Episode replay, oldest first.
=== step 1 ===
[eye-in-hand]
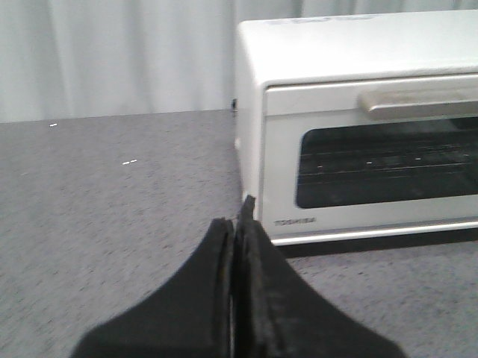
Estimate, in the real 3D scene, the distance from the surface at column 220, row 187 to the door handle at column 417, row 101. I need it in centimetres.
around 29.1 cm
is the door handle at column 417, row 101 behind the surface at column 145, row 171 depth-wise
no
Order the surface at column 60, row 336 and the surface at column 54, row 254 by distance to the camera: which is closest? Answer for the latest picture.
the surface at column 60, row 336
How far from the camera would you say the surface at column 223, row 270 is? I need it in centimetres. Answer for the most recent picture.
around 9.0 cm
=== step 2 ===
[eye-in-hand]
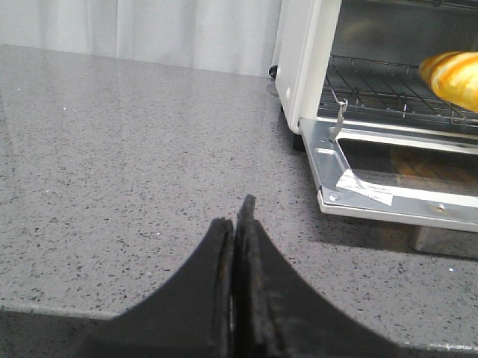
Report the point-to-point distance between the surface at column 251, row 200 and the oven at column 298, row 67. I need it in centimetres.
around 25.9 cm
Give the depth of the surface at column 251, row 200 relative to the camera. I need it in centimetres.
around 14.2 cm
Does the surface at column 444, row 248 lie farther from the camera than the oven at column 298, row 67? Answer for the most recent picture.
no
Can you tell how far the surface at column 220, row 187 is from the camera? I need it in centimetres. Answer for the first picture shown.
around 50.4 cm
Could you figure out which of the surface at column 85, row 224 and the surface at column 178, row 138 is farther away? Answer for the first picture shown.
the surface at column 178, row 138
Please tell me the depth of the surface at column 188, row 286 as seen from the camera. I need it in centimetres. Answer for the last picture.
around 7.5 cm
